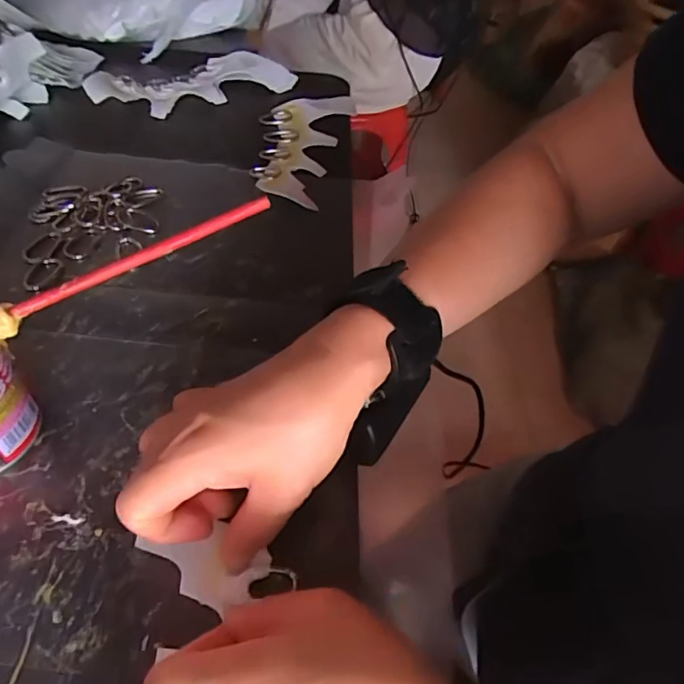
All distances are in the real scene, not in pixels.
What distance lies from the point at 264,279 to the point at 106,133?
0.930ft

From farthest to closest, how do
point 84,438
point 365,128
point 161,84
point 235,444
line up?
1. point 365,128
2. point 161,84
3. point 84,438
4. point 235,444

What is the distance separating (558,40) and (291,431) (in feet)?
8.341

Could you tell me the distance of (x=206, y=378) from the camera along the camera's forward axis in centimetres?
30.7

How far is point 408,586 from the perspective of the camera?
0.385 m

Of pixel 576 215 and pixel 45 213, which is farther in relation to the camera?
pixel 45 213

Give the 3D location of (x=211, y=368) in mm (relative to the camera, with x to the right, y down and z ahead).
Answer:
(-80, 16, 312)

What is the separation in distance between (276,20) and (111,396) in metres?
1.234

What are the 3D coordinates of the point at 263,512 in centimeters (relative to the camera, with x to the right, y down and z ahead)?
(-3.4, 7.4, 22.1)

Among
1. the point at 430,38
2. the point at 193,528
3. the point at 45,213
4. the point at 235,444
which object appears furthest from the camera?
the point at 430,38

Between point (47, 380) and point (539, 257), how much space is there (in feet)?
0.956

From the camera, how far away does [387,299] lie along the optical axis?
0.231m

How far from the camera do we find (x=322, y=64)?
1.199 m

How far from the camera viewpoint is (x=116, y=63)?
0.566 meters

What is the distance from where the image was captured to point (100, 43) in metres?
0.570

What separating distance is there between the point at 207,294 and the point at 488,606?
10.09 inches

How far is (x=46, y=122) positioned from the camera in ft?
1.636

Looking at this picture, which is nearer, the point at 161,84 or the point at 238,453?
the point at 238,453

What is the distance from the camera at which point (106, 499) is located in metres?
0.257

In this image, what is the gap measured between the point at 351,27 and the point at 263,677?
1304 mm

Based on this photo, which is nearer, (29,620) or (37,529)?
(29,620)

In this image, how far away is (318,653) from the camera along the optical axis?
172 mm

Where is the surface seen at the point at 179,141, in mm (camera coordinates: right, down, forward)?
(-165, -204, 511)
